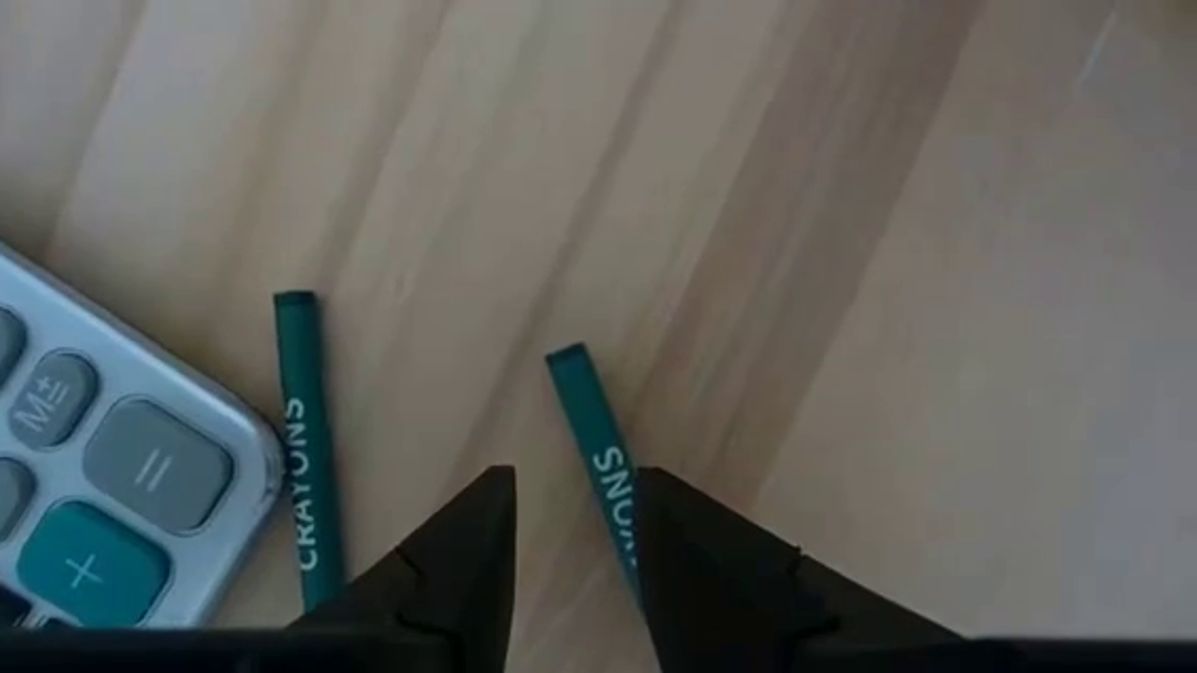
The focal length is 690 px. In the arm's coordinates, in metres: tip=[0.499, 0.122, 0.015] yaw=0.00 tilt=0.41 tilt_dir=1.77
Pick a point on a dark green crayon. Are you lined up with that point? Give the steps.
Dark green crayon: pixel (598, 466)
Where the gripper would land: (587, 495)
Error right in the image: about 0.002 m
Error up in the image: about 0.006 m
Image right, in the arm's axes = (cos(yaw), sin(yaw)) = (cos(0.00), sin(0.00)) = (1.000, 0.000)
Image up, in the arm's axes = (-sin(yaw), cos(yaw)) = (0.000, 1.000)
Move = error right * image right + error up * image up = 0.002 * (1.000, 0.000) + 0.006 * (0.000, 1.000) = (0.002, 0.006) m
New position = tip + move = (0.499, 0.122) + (0.002, 0.006) = (0.501, 0.128) m
Distance to move = sqrt(0.002^2 + 0.006^2) = 0.006 m
Lined up (within 0.02 m)? 0.006 < 0.02, so yes
